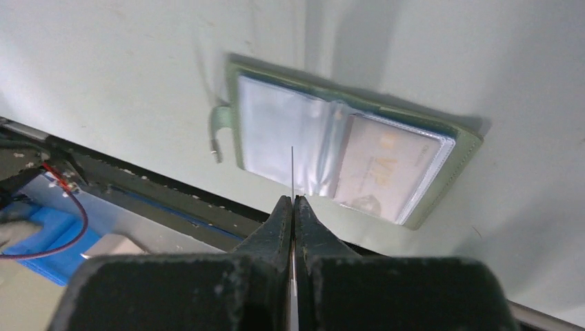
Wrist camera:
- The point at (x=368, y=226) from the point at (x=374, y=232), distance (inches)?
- 0.3 inches.
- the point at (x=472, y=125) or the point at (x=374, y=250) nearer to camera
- The point at (x=472, y=125).
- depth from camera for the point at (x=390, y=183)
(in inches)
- 8.2 inches.
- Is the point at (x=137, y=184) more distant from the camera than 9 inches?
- Yes.
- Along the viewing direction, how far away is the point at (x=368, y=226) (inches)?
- 10.3 inches.
